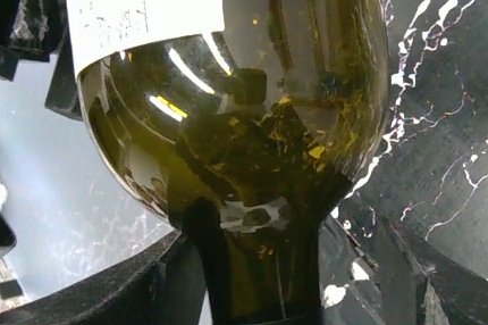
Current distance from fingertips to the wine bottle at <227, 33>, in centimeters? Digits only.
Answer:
7.2
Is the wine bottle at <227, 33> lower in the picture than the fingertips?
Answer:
no
